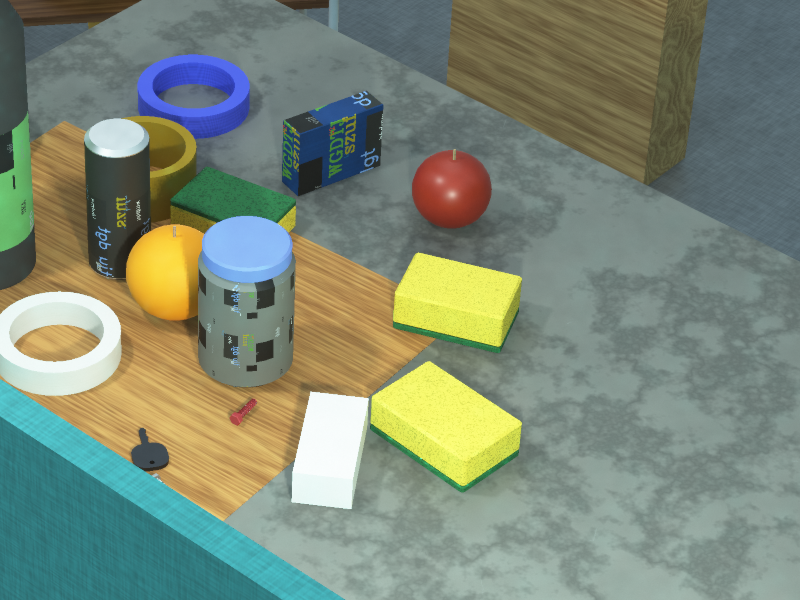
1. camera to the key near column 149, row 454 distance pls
1.94 m
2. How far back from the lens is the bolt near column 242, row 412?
1.97 m
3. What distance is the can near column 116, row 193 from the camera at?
2.05 m
